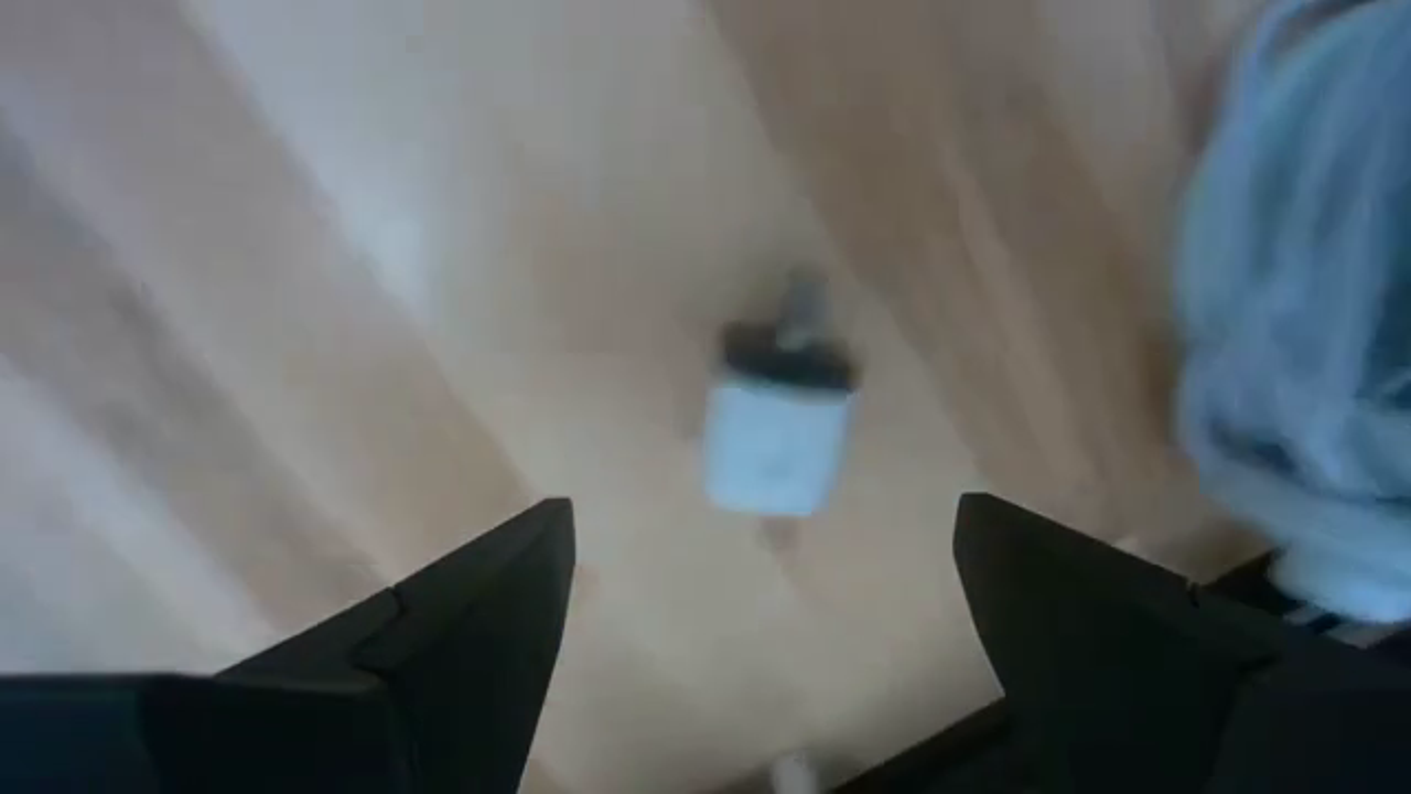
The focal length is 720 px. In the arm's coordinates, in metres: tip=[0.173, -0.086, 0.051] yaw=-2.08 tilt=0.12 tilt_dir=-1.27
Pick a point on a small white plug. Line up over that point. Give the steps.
Small white plug: at (774, 431)
Where the gripper would land: (742, 443)
Offset right in the picture ≈ 0.007 m
Offset up in the picture ≈ 0.003 m
Picture right, in the arm's axes = (cos(yaw), sin(yaw)) = (cos(-2.08), sin(-2.08)) = (-0.487, -0.873)
Picture up, in the arm's axes = (-sin(yaw), cos(yaw)) = (0.873, -0.487)
Move = offset right * picture right + offset up * picture up = 0.007 * (-0.487, -0.873) + 0.003 * (0.873, -0.487) = (-0.001, -0.008) m
Target = tip + move = (0.173, -0.086) + (-0.001, -0.008) = (0.172, -0.094) m
Length of the move = sqrt((-0.001)^2 + (-0.008)^2) = 0.008 m
Already lined up (within 0.02 m)? 0.008 < 0.02, so yes
